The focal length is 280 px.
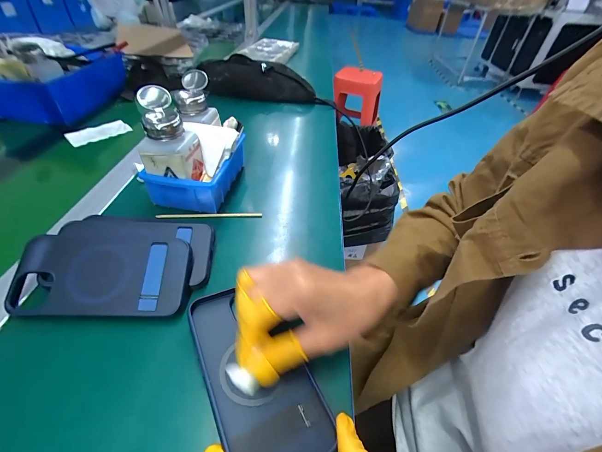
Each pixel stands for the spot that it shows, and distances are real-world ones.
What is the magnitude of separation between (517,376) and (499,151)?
0.195m

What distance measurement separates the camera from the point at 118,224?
297 mm

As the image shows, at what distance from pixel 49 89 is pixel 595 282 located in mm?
715

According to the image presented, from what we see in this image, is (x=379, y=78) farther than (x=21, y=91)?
Yes

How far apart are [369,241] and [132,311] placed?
0.669 metres

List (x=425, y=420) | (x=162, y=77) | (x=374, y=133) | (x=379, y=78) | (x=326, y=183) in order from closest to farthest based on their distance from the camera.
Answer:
1. (x=425, y=420)
2. (x=326, y=183)
3. (x=162, y=77)
4. (x=374, y=133)
5. (x=379, y=78)

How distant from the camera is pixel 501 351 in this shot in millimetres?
197

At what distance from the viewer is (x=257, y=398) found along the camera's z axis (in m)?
0.209

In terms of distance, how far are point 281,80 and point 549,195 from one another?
614 mm

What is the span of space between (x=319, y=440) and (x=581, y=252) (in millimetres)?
206

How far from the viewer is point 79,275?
0.253 meters

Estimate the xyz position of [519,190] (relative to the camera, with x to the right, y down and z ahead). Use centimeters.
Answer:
(13.4, -2.2, 17.1)

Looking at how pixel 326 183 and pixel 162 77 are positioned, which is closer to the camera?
pixel 326 183

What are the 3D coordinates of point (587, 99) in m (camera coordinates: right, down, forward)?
(0.145, -0.064, 0.142)

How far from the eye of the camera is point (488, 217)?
0.597 ft

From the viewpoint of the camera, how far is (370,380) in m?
0.294

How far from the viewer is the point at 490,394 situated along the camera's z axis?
7.81 inches

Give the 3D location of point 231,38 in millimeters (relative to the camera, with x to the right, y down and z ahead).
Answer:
(-271, -727, 1086)

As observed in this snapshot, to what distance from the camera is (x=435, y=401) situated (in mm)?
267

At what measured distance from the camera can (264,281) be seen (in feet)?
0.757

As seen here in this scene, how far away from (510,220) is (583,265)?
0.147ft

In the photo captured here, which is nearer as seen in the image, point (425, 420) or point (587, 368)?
point (587, 368)

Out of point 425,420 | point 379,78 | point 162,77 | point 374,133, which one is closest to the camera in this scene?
point 425,420
